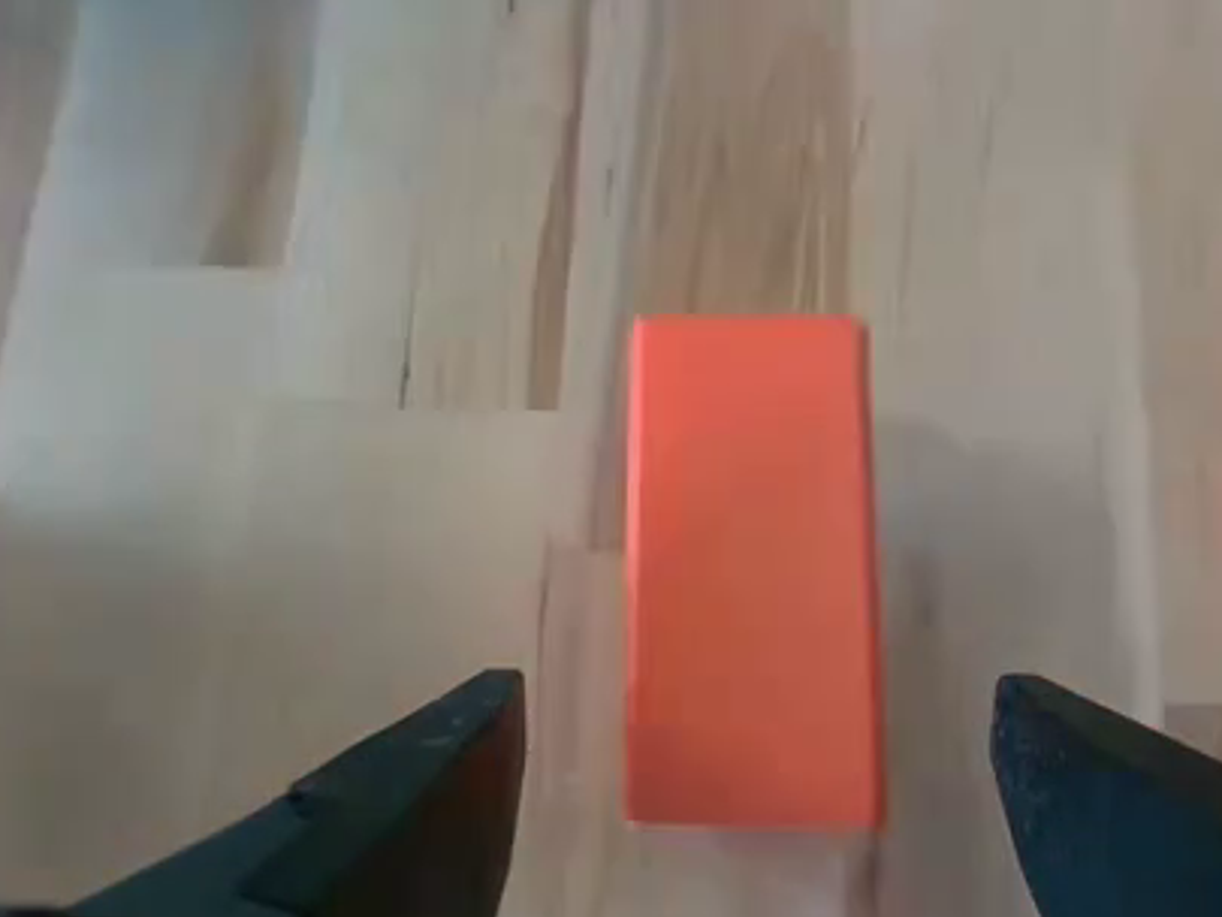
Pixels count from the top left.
Jaw opening for the orange block located at (752,743)?
Answer:
1.1 inches
